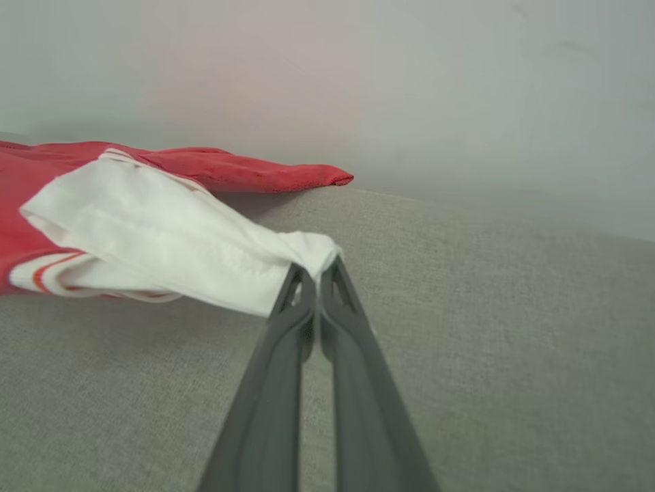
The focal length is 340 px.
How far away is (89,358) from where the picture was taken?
0.205 meters

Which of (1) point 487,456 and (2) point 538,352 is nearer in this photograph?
(1) point 487,456

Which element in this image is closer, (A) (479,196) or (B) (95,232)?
(B) (95,232)

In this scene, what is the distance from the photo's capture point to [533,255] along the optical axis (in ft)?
0.866

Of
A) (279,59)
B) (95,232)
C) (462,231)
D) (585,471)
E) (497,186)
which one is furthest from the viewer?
(497,186)

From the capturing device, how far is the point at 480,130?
0.393 metres

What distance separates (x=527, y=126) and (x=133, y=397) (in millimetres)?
446

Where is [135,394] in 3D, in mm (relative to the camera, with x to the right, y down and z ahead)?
(-114, 88, 192)

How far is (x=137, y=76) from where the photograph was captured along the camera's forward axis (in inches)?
17.70

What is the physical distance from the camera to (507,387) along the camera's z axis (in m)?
0.197

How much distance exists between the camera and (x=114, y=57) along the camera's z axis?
43.4 cm

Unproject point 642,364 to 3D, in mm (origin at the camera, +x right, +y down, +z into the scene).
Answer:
(197, 74, 207)

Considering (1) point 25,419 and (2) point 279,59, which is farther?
(2) point 279,59

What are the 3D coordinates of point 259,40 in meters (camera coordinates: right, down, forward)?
(-0.078, -0.236, 0.373)

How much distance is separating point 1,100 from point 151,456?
734mm

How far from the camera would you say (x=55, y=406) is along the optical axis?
187 mm

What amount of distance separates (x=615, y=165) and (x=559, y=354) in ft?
0.983

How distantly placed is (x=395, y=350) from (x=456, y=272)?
0.265 ft

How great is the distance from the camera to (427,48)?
1.113 ft

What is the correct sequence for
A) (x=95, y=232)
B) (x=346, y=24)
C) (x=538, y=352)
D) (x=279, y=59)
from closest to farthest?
1. (x=95, y=232)
2. (x=538, y=352)
3. (x=346, y=24)
4. (x=279, y=59)

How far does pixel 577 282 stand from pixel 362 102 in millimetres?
291

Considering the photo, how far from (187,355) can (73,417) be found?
0.071 meters

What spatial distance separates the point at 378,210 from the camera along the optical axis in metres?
0.298
